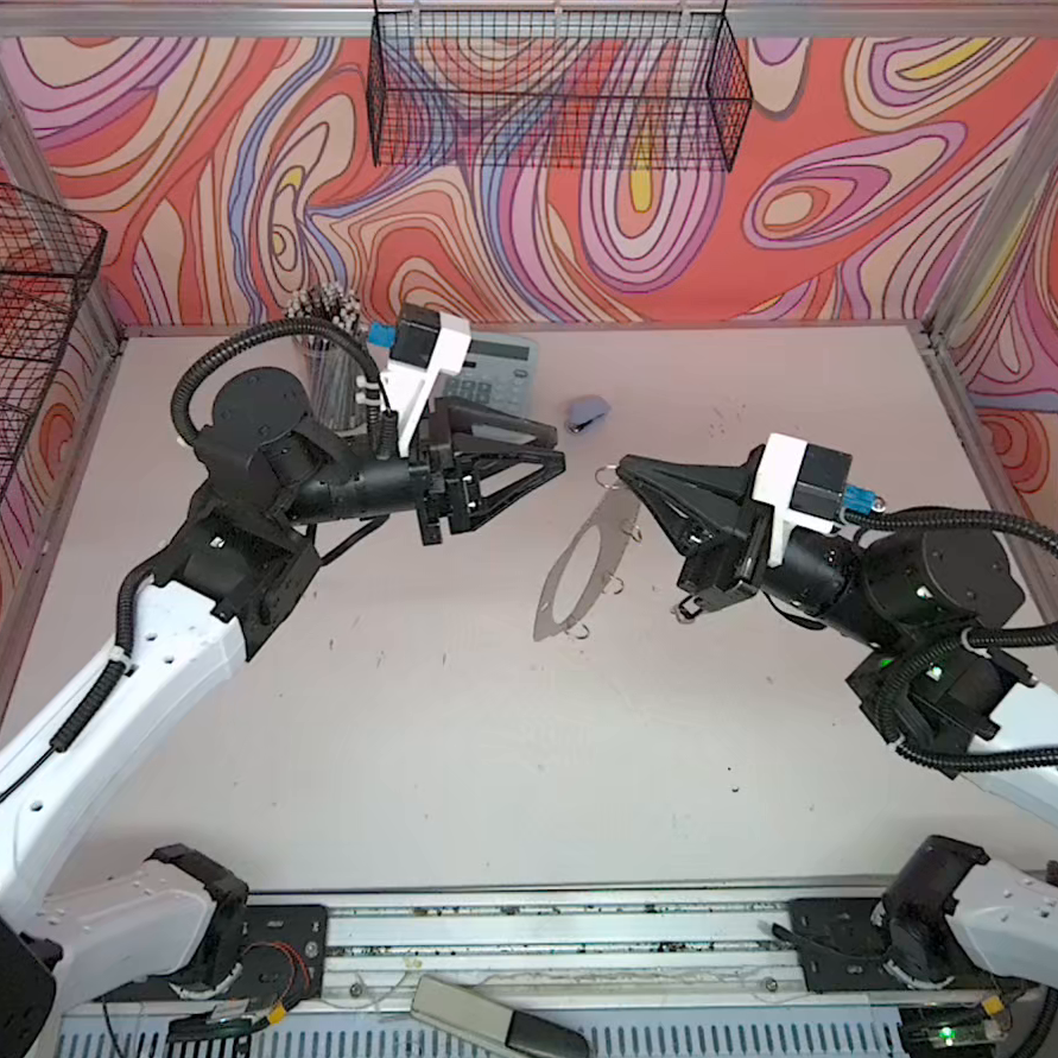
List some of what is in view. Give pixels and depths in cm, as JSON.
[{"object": "small blue stapler", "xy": [596, 407], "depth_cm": 113.7}]
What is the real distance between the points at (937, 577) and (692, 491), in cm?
14.4
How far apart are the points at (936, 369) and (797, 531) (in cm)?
82.4
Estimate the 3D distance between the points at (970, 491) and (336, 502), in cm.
86.5
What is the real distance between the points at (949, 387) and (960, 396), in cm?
1.9
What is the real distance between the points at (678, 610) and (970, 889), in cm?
37.3
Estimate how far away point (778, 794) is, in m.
0.84
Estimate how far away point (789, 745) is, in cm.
86.4
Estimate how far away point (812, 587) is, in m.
0.55
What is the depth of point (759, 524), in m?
0.55
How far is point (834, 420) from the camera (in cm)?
114.3
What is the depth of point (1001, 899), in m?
0.62
